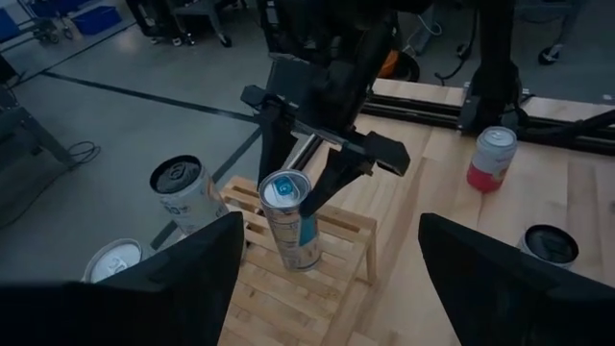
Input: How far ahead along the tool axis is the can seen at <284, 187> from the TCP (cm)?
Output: Approximately 19.0 centimeters
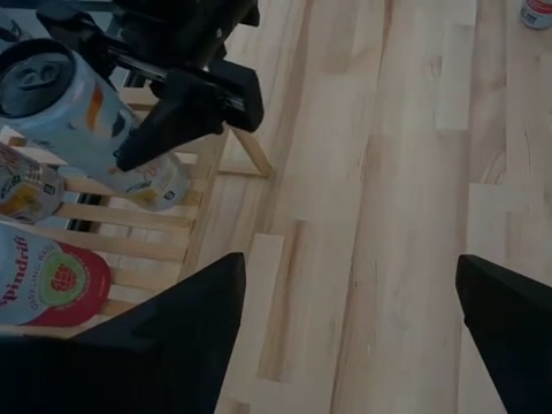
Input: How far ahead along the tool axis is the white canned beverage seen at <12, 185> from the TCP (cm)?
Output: Approximately 19.9 centimeters
